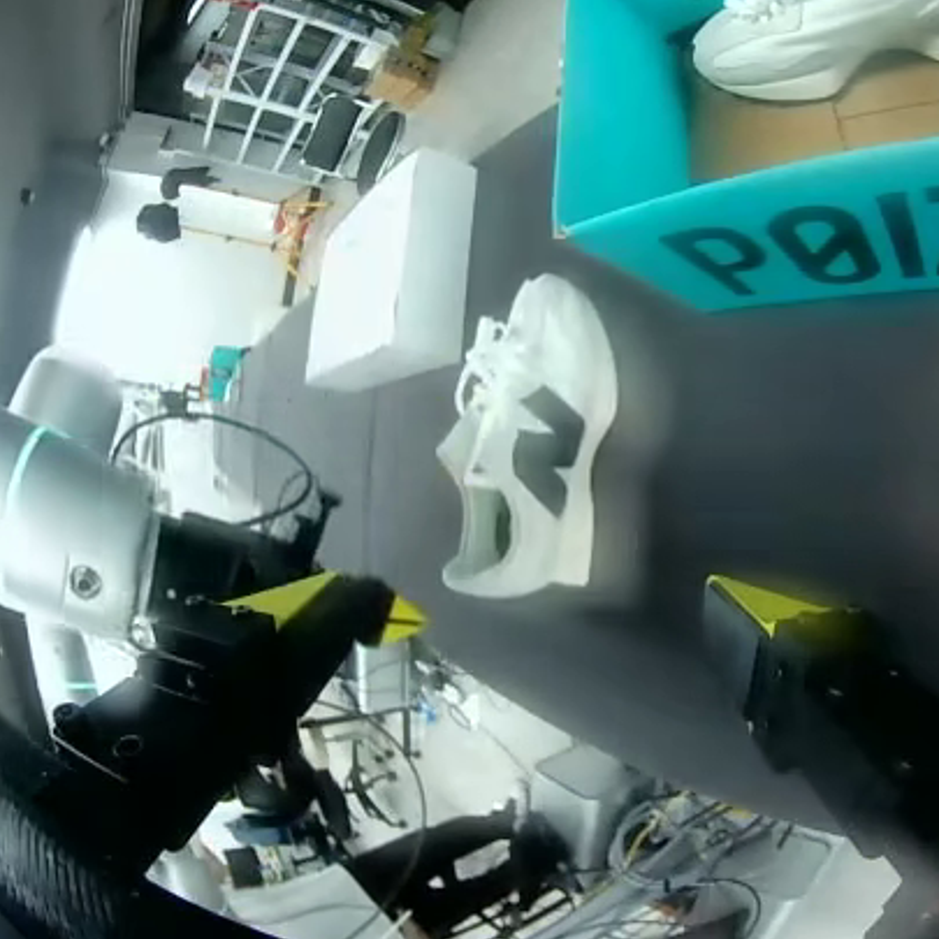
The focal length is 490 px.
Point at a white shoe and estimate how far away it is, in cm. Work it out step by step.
Position in the image: (539, 388)
Opposite edges: (500, 596), (552, 276)
Span in the image = sqrt((552 - 500)^2 + (596 - 276)^2) = 324 px
Real span: about 27.9 cm
Distance = focal length * real span / span in the image = 490 * 27.9 / 324 = 42.2 cm
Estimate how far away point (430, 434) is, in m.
0.65
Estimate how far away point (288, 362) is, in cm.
137.7
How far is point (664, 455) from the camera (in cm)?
37.5
